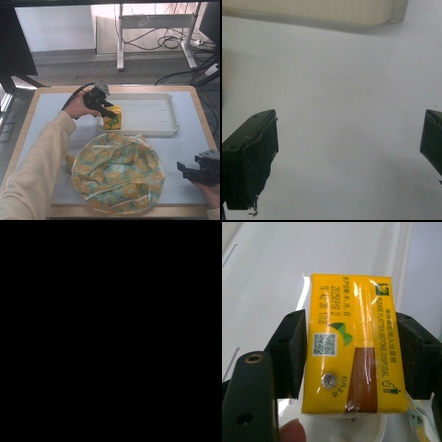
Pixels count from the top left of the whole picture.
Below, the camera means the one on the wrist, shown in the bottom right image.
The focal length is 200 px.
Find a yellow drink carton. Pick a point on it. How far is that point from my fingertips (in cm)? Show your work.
Where the fingertips would meet: pixel (342, 323), depth ≈ 10.8 cm
Yellow drink carton: pixel (352, 346), depth ≈ 8.9 cm
Ahead = object depth − fingertip depth = 8.9 − 10.8 = -1.9 cm
Right of the fingertips ≈ 0.4 cm
Down from the fingertips ≈ 1.1 cm
Straight-line distance = √(ahead² + right² + down²) = √((-1.9)² + 0.4² + 1.1²) = 2.2 cm
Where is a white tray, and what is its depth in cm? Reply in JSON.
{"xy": [230, 291], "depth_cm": 21.1}
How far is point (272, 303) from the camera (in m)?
0.209
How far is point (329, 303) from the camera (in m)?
0.097
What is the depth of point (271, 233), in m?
0.243
